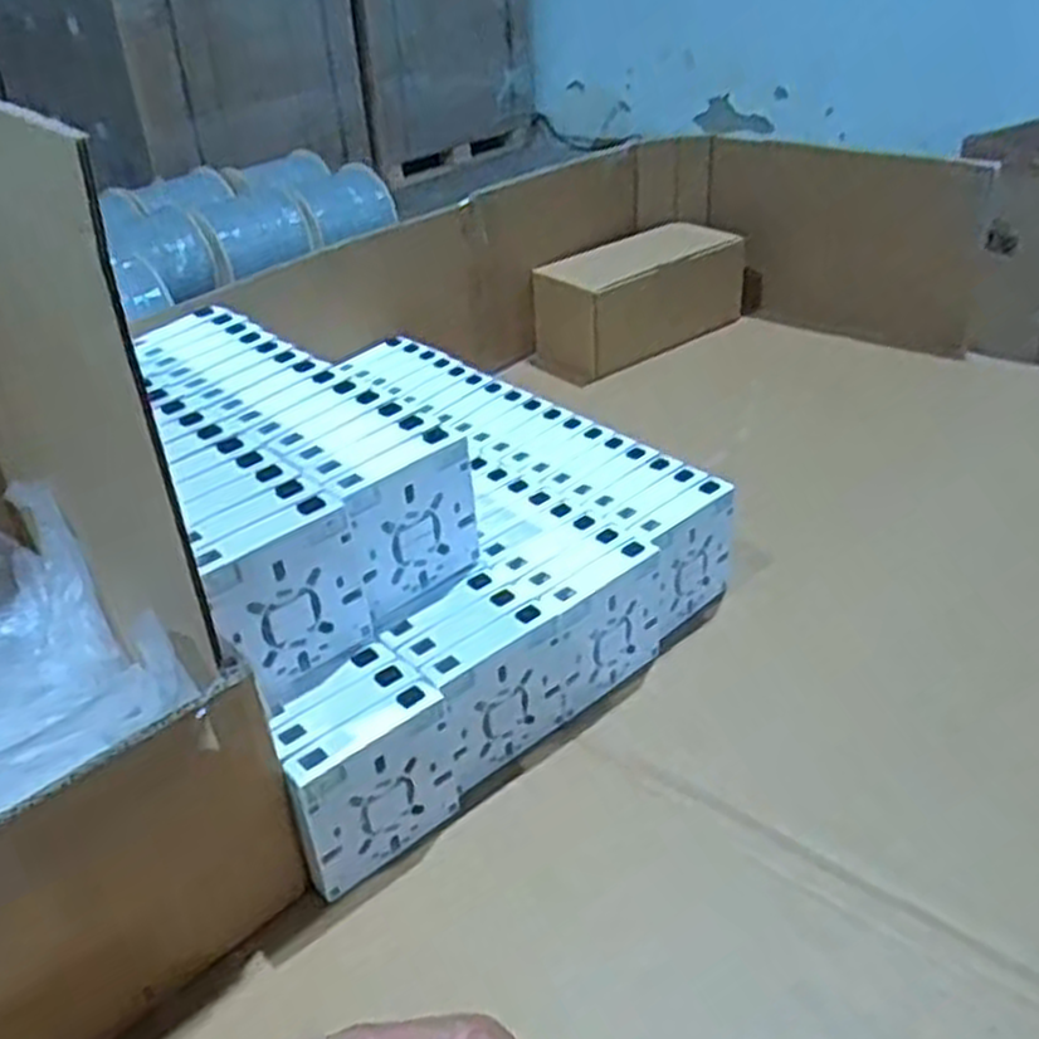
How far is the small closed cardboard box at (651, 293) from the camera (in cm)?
102.8
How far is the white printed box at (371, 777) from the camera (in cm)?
50.3
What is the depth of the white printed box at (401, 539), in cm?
55.1
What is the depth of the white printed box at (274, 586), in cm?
50.1
